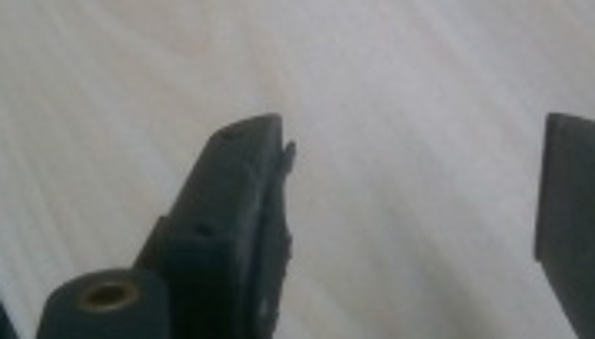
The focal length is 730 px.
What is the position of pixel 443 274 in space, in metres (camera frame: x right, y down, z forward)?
(0.030, 0.021, 0.146)

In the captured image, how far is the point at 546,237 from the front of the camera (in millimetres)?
99

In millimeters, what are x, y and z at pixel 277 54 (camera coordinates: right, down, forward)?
(-4, -27, 167)

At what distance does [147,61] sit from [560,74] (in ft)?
0.31

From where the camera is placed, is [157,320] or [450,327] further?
[450,327]

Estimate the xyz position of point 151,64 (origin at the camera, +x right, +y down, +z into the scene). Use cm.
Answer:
(-3.4, -2.5, 17.0)

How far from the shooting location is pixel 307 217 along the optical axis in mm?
154

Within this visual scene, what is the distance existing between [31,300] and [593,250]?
4.55 inches

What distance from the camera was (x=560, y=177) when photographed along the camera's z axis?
9.4 centimetres

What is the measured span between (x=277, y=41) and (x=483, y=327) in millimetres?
78

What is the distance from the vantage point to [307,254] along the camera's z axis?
151 millimetres

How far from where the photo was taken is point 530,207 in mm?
148

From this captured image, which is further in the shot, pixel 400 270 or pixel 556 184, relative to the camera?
pixel 400 270

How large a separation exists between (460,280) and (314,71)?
0.06 metres

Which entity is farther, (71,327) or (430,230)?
(430,230)

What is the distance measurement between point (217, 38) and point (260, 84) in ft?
0.05

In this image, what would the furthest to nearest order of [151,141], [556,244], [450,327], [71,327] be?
[151,141] → [450,327] → [556,244] → [71,327]

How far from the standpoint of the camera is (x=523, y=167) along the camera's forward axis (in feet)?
0.50

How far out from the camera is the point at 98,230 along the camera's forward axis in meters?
0.16

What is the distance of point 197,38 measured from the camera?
171 mm

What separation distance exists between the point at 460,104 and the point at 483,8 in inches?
1.01

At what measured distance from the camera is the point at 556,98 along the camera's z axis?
15.6 cm

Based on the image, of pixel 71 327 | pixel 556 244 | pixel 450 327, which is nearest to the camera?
pixel 71 327
